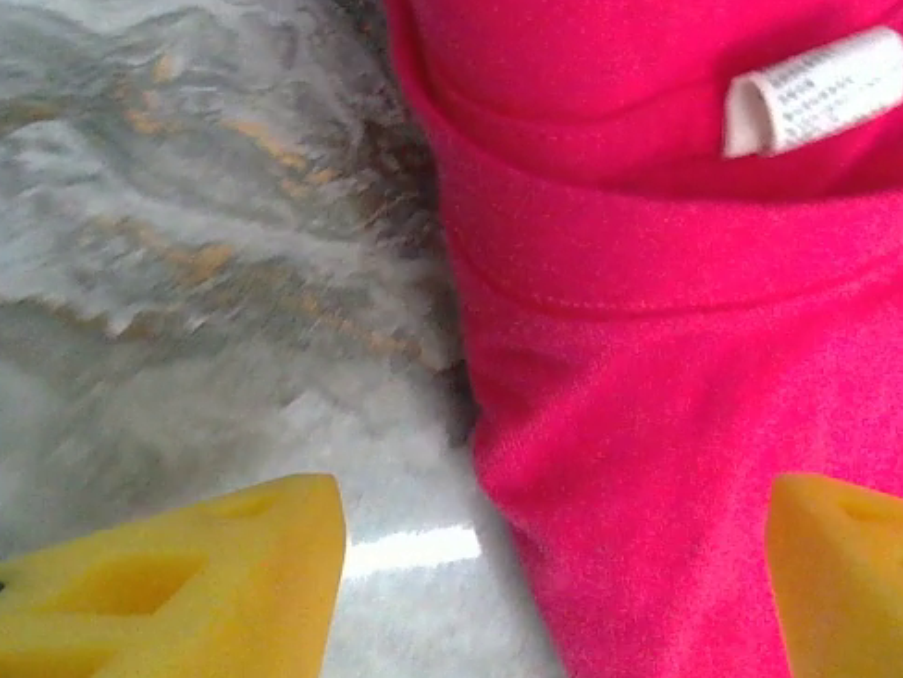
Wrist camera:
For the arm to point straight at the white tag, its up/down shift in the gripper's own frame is 45 mm up.
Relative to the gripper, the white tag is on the right.
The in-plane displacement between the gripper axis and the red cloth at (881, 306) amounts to 63 mm right and 1 mm up.
